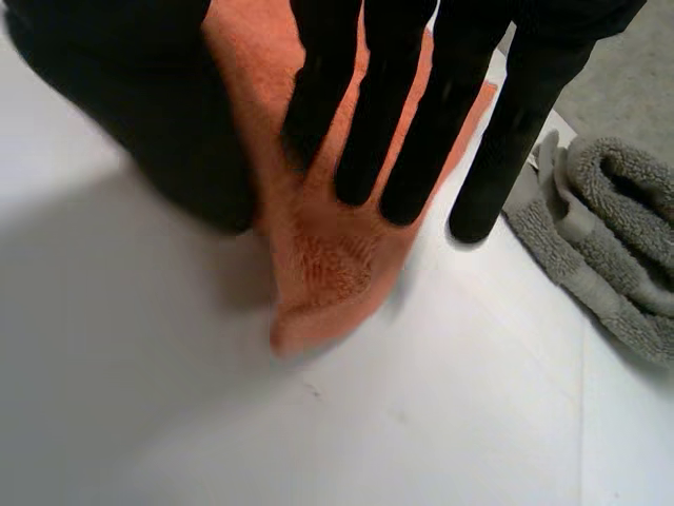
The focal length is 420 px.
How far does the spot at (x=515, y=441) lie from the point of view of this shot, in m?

In camera coordinates, the spot at (x=515, y=441) has a depth of 0.168 m.

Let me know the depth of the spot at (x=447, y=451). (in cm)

From where the picture was taken, the spot at (x=447, y=451) is about 14.5 cm away.

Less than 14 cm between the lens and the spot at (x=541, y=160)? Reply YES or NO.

NO

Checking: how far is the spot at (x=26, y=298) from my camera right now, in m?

Seen from the camera, the spot at (x=26, y=298) lies at a depth of 0.098 m.

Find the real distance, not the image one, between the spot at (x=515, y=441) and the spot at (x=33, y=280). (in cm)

The real-world distance between the spot at (x=515, y=441) and the spot at (x=33, y=280) is approximately 17.7 cm.

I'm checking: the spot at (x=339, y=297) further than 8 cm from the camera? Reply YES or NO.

YES

